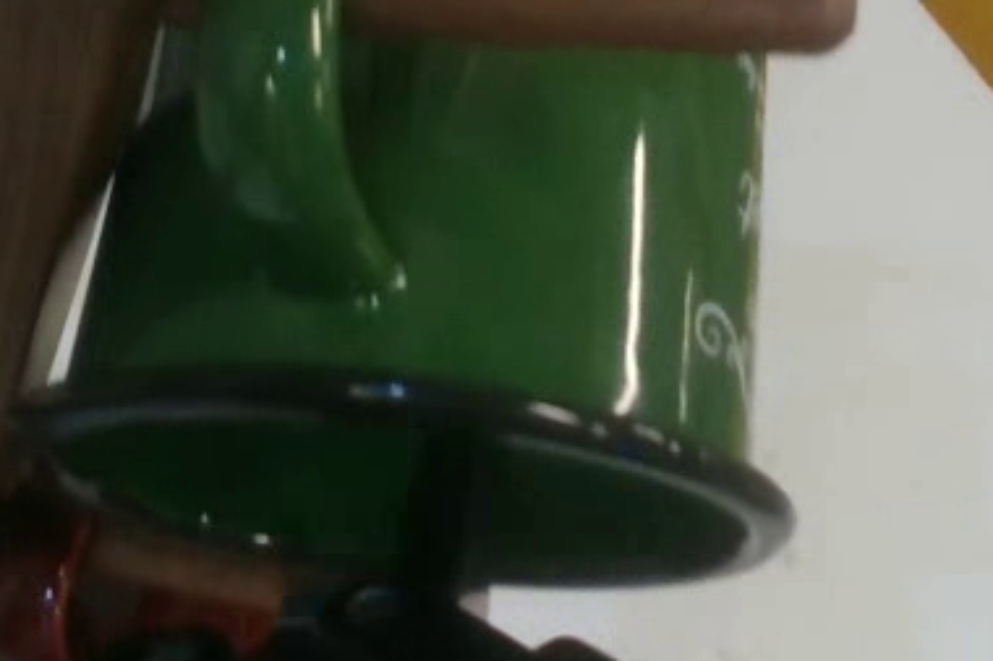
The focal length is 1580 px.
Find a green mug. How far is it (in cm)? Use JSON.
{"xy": [380, 249], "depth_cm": 15.0}
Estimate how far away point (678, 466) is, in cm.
15.7
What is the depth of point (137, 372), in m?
0.155
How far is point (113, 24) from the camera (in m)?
0.138
